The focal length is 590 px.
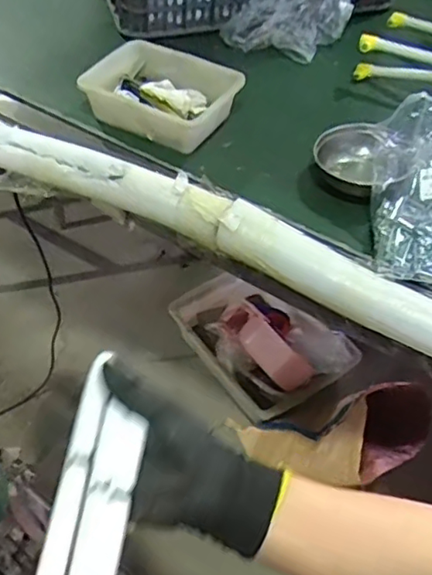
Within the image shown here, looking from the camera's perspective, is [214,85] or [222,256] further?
[214,85]

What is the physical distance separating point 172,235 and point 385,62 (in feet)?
1.873

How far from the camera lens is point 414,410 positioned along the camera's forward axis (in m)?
1.428

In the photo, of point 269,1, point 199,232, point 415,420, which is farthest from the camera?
point 415,420

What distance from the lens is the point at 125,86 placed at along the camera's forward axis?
103.6 centimetres

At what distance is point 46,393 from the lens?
170.1cm

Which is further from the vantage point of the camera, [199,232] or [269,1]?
[269,1]

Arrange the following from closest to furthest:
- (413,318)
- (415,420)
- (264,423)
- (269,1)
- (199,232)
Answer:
(413,318) → (199,232) → (269,1) → (415,420) → (264,423)

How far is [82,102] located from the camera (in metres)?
1.056

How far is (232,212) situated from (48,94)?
0.509 metres

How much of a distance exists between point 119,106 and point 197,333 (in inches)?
35.25

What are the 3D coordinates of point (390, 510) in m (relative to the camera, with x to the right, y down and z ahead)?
(0.118, 0.151, 0.397)

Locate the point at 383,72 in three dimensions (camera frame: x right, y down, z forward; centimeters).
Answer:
(31.9, -41.1, 118.7)

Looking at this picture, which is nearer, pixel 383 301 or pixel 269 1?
pixel 383 301

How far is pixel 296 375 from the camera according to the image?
1.601 meters

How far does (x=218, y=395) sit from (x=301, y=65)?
98.2cm

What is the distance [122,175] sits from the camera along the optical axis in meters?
0.922

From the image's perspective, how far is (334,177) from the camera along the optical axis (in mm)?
937

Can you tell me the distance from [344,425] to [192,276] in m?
0.864

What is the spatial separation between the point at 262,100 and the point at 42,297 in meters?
1.039

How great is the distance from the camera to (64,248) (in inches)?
82.34

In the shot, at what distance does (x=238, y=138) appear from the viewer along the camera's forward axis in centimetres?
101.8

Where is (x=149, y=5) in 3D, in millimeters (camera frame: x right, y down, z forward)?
(-131, -542, 1170)
